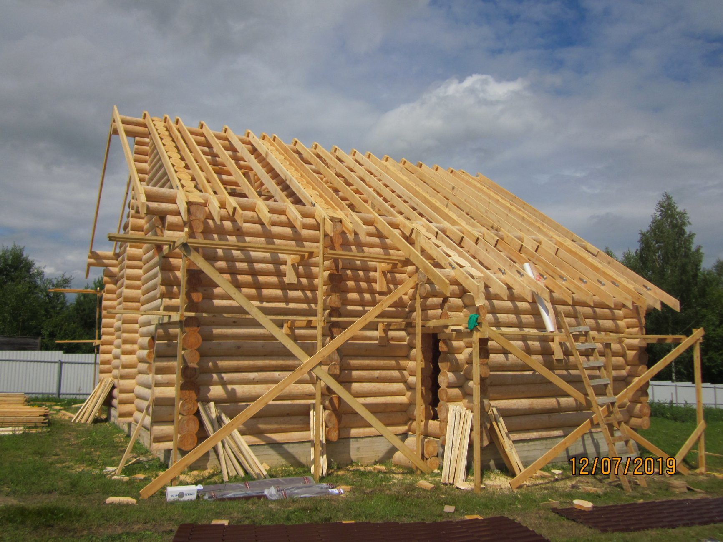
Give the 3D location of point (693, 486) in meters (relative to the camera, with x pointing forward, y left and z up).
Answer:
(9.05, -5.30, -3.45)

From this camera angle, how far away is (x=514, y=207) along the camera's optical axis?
1392 centimetres

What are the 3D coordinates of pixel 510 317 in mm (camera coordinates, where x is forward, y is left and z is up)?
(9898, -2602, -820)

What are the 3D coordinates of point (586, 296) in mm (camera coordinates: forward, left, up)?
(9562, -3796, -426)

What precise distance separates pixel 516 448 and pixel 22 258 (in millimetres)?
40256

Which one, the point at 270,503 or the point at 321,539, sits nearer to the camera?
the point at 321,539

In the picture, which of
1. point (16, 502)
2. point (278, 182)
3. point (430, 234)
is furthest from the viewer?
point (278, 182)

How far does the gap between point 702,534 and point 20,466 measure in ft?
30.3

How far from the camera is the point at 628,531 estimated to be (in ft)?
21.7

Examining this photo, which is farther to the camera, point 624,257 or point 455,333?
point 624,257

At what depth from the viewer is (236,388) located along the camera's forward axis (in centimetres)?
879

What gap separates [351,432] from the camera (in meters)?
9.46

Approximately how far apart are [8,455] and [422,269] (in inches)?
289

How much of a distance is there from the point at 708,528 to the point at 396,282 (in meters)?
5.77

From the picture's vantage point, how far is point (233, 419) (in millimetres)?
7922

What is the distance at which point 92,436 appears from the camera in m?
11.4

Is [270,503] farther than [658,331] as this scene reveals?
No

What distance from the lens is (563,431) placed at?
1026 centimetres

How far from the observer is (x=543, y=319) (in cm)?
994

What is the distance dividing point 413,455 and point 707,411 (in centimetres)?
1675

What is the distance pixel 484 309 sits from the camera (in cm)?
879

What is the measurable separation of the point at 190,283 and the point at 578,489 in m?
6.59

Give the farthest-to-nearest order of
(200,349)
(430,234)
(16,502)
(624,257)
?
(624,257), (430,234), (200,349), (16,502)
